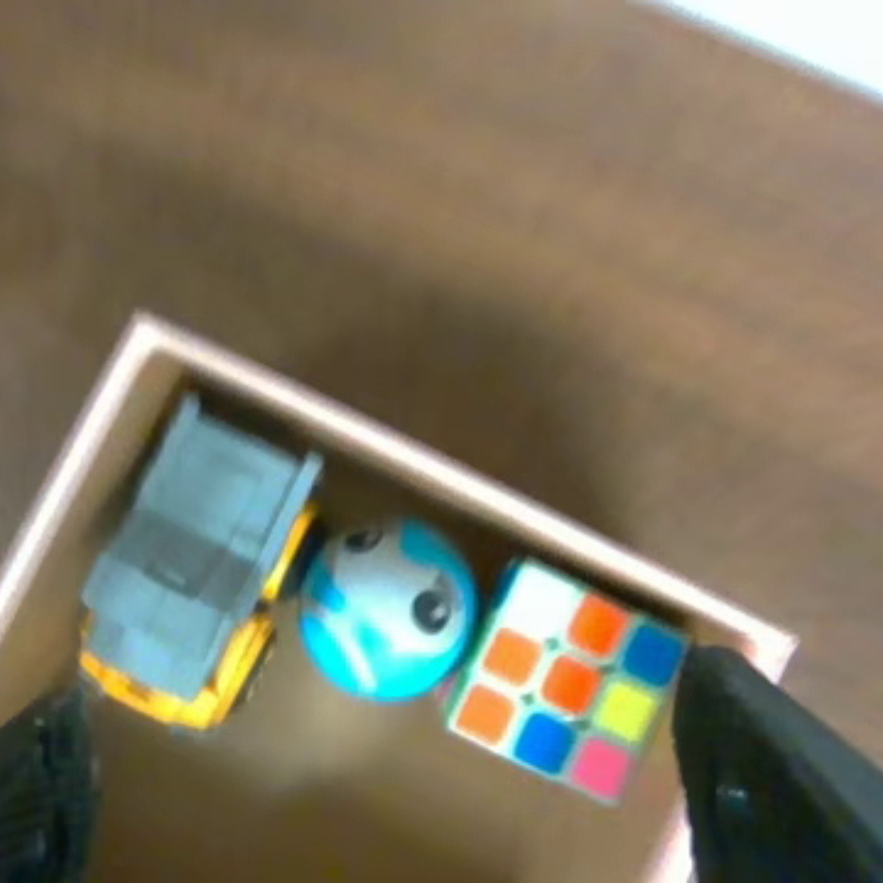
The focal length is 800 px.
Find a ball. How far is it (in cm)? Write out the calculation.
Location: (391, 584)
Edges: (302, 636), (475, 589)
Size in the image = √((475 − 302)² + (636 − 589)²) = 179 px
True size ≈ 5.7 cm
Distance from the camera = focal length × true size / size in the image = 800 × 5.7 / 179 = 25.5 cm
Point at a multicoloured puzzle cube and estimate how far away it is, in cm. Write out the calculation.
Location: (572, 670)
Edges: (480, 638), (653, 725)
Size in the image = √((653 − 480)² + (725 − 638)²) = 194 px
True size ≈ 5.8 cm
Distance from the camera = focal length × true size / size in the image = 800 × 5.8 / 194 = 23.9 cm
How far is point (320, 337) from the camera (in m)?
0.32
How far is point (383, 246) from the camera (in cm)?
31.8
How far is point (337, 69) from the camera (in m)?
0.33
